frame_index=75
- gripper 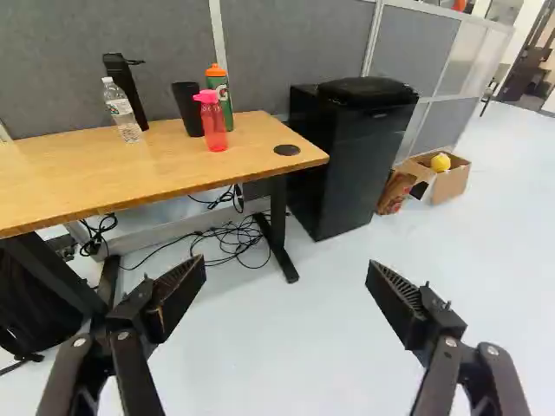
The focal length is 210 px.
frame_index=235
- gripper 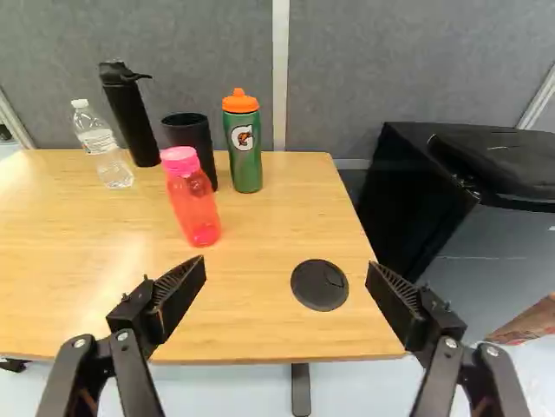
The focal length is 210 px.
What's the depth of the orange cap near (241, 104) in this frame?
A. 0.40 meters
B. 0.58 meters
A

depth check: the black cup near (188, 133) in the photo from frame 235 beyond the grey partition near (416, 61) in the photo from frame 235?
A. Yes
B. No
B

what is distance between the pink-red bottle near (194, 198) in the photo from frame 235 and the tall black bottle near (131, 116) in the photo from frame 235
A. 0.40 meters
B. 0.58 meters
A

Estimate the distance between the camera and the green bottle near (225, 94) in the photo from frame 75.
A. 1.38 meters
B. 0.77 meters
B

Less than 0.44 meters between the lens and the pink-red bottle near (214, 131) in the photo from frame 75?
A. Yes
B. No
B

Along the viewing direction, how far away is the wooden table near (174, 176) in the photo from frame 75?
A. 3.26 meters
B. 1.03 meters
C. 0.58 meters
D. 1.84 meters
C

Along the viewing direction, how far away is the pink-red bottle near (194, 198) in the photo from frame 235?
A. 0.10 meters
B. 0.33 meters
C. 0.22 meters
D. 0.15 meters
B

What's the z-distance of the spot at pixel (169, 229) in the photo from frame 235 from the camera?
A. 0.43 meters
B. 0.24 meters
A

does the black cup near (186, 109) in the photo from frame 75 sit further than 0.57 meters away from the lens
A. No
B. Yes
B

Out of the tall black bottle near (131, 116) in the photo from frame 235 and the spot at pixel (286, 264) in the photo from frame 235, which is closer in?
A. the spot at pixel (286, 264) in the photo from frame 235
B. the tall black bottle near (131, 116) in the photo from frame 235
A

